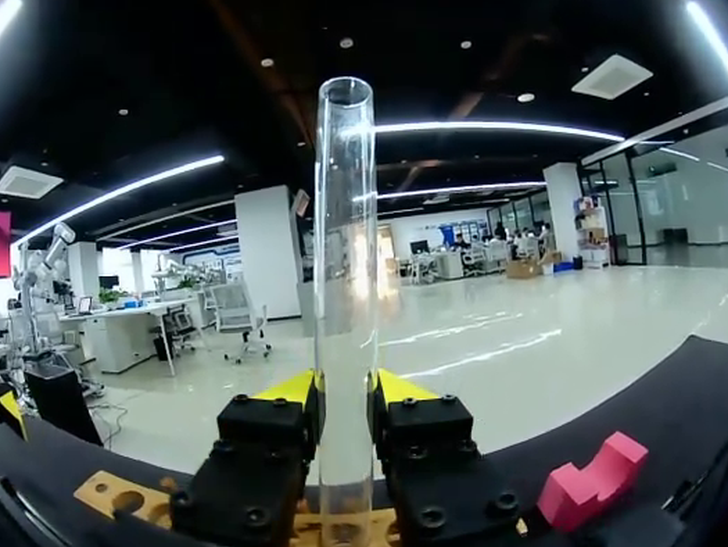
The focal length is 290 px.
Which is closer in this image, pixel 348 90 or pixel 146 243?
pixel 348 90

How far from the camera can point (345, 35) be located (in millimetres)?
1925

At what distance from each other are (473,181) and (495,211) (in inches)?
34.07

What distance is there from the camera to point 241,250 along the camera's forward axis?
477.8cm

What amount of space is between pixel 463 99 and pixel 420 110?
59.3cm

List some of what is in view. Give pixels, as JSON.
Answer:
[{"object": "clear glass test tube", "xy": [344, 290]}, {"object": "small pink block", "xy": [594, 478]}, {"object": "wooden rack", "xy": [122, 496]}]

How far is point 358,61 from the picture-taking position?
7.630 feet

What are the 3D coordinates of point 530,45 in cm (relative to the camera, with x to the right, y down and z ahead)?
(174.4, -231.8, 194.2)

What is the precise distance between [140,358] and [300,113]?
3636 millimetres

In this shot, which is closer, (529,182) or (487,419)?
(487,419)

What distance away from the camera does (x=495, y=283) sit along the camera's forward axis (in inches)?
202.80

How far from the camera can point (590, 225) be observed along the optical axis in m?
4.551

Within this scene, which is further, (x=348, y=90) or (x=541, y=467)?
(x=541, y=467)

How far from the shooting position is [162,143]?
8.609 feet

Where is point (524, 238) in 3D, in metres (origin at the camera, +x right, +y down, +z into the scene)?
(3.416, -0.729, 5.527)

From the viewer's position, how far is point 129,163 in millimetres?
2686

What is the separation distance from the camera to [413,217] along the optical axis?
5596mm
